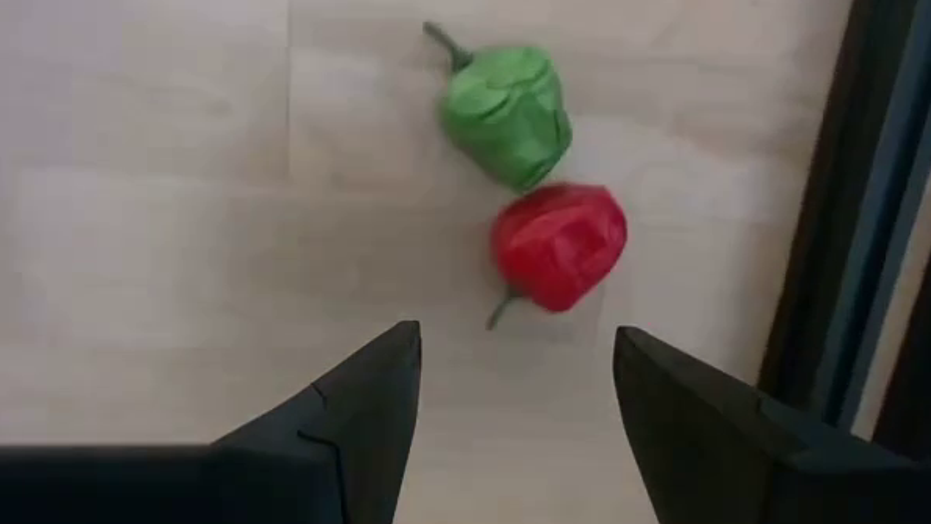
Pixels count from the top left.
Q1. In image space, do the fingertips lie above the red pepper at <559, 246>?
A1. no

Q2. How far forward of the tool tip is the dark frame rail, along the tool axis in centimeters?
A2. 5 cm

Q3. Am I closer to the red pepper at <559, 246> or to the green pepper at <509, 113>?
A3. the red pepper

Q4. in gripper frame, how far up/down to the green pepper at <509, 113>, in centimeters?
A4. 5 cm up

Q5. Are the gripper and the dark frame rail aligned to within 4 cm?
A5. no

